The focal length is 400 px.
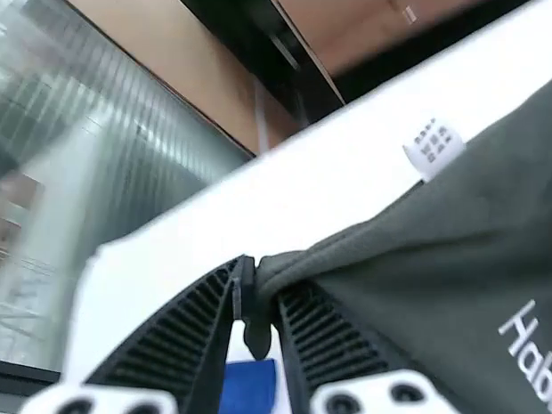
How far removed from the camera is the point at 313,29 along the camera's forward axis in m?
1.392

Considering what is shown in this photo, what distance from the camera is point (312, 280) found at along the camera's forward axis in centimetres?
11.7

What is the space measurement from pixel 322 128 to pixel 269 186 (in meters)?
0.095

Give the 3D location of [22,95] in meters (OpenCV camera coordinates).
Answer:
(-0.713, -0.313, 1.139)

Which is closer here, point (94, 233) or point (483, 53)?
point (483, 53)

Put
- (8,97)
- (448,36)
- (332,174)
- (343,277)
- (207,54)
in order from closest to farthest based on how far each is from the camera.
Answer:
(343,277)
(332,174)
(8,97)
(448,36)
(207,54)

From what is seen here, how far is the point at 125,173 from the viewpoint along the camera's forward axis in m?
1.313

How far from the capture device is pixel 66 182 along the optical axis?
114.4 centimetres

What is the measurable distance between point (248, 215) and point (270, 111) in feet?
5.208

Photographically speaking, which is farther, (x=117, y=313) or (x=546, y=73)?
(x=117, y=313)

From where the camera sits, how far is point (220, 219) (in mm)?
506

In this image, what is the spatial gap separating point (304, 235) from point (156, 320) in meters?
0.321

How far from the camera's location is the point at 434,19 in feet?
4.504

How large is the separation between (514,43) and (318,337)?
411mm

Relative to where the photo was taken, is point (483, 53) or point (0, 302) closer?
point (483, 53)

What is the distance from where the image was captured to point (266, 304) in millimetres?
118

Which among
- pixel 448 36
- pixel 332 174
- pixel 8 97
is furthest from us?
pixel 448 36

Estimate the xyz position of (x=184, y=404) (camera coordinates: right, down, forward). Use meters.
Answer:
(-0.018, 0.038, 0.078)

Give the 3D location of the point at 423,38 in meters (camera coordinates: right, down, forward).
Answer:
(0.516, -0.589, 1.415)

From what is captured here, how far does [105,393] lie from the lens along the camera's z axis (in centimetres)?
7.3

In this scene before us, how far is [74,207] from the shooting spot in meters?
1.131

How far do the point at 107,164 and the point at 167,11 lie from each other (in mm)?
849
